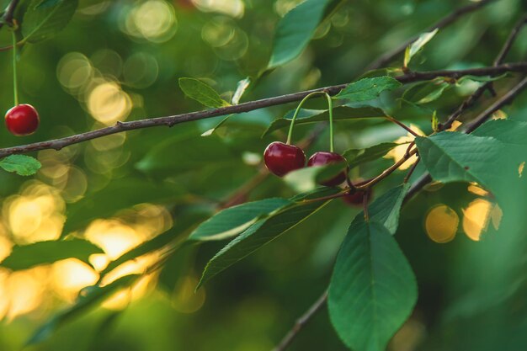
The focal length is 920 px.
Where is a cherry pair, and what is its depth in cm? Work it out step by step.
Location: (297, 161)
Edge pixels: (263, 154), (345, 170)
Size in the image = √((345 − 263)² + (170 − 154)²) = 84 px
Actual size ≈ 4.0 cm
Depth = focal length × actual size / size in the image = 920 × 4.0 / 84 = 43.8 cm
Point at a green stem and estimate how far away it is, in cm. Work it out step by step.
Location: (14, 69)
Edge pixels: (13, 30), (16, 105)
Size in the image = √((16 − 13)² + (105 − 30)²) = 75 px
Actual size ≈ 4.1 cm
Depth = focal length × actual size / size in the image = 920 × 4.1 / 75 = 50.3 cm
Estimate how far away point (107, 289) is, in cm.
56.7
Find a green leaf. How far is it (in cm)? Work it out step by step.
Location: (263, 232)
Edge pixels: (196, 288), (334, 188)
Size in the image = √((334 − 196)² + (288 − 188)²) = 170 px
Actual size ≈ 7.6 cm
Depth = focal length × actual size / size in the image = 920 × 7.6 / 170 = 41.1 cm
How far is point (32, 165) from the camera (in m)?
0.425
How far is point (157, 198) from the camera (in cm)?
68.0
